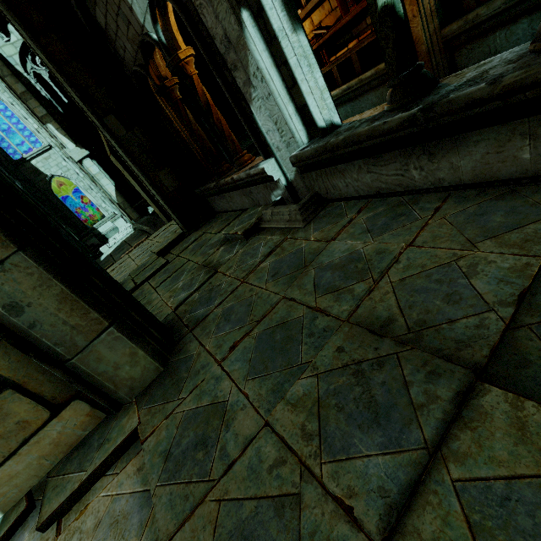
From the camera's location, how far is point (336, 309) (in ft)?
6.53

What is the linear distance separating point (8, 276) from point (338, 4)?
22.6 feet

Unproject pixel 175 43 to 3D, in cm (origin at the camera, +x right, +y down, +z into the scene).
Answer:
(-139, -331, 395)

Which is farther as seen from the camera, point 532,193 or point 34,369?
point 34,369

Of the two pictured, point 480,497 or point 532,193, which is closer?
point 480,497

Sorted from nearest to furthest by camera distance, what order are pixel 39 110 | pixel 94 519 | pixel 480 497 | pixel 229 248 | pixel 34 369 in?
pixel 480 497 → pixel 94 519 → pixel 34 369 → pixel 229 248 → pixel 39 110

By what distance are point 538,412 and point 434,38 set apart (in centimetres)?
564

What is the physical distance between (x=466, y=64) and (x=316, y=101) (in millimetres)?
3521

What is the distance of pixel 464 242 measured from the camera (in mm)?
1851

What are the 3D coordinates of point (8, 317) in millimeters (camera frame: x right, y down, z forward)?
(-1936, 347, 2002)

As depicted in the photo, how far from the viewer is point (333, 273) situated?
2.33 meters

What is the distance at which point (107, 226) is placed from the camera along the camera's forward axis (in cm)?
2239

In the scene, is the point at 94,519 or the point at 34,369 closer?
the point at 94,519

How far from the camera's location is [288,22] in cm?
254

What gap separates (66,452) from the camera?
244cm

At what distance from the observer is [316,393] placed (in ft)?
5.05

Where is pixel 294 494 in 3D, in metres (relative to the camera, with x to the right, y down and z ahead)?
(0.11, 1.02, 1.24)

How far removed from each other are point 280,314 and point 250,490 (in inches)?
49.0

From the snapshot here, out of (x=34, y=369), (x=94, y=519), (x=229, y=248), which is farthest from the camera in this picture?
(x=229, y=248)

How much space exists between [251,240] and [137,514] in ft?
10.2

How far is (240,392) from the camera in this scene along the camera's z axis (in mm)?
1899

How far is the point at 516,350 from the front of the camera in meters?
1.23

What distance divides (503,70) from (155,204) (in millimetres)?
10280
